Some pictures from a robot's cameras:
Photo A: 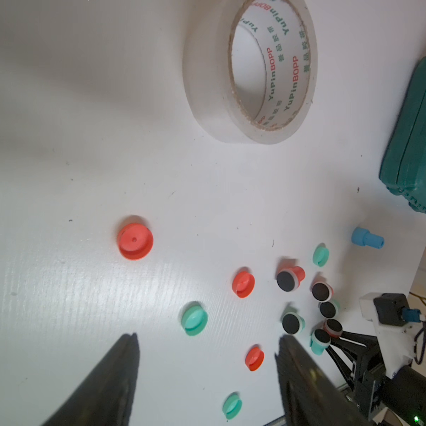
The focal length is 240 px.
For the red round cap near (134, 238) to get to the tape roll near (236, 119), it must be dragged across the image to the right.
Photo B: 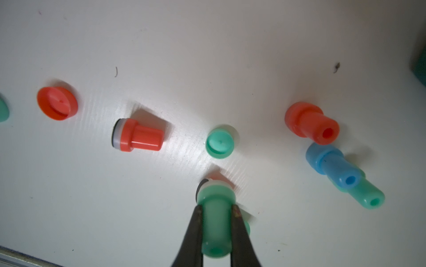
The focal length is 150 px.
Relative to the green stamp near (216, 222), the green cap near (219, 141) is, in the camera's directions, 0.3 centimetres to the right, 3.4 centimetres up and 6.4 centimetres forward.
